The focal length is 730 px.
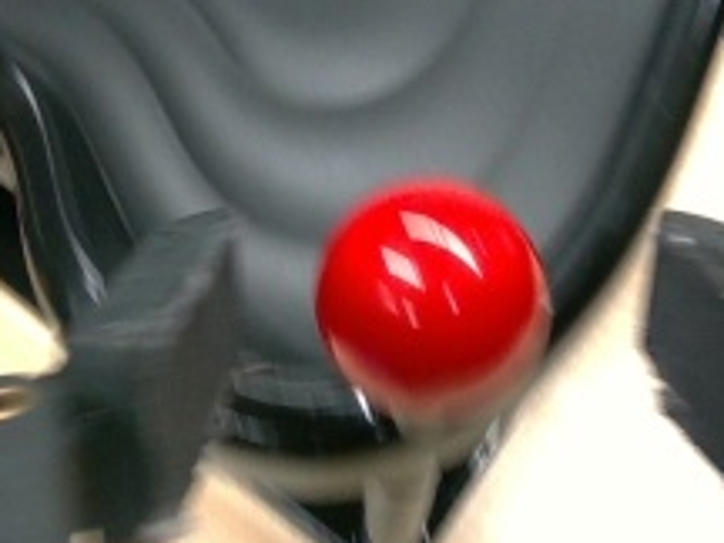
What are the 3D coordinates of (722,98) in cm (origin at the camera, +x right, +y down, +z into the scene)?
(16.4, -7.9, 32.2)

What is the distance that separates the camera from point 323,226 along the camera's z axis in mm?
170

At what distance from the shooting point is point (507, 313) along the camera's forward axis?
0.347 feet

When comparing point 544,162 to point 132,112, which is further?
point 132,112

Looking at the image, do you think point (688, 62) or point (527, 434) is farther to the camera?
point (527, 434)

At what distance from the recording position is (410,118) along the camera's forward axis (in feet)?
0.55

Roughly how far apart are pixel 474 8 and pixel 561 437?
0.14m

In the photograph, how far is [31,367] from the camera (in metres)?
0.25

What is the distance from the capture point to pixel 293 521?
21.6cm

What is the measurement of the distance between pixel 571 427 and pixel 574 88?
0.12m

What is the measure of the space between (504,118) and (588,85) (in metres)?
0.02

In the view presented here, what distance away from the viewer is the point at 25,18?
0.672 ft

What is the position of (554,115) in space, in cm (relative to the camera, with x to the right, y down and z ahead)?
(4.2, -3.4, 15.7)

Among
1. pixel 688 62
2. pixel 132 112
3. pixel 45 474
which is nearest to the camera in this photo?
pixel 45 474

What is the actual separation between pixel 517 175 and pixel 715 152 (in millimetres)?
188

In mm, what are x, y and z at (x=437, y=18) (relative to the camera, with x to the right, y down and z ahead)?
(18, -60, 170)

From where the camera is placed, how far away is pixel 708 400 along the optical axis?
0.08 meters

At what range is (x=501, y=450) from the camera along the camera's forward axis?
231 mm

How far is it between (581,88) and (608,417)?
12.4cm

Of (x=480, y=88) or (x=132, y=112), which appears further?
(x=132, y=112)

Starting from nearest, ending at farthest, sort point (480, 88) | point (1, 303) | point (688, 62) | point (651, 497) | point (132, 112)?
point (688, 62) < point (480, 88) < point (132, 112) < point (651, 497) < point (1, 303)

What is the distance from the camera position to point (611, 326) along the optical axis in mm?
256

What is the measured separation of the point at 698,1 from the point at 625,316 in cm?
13.9
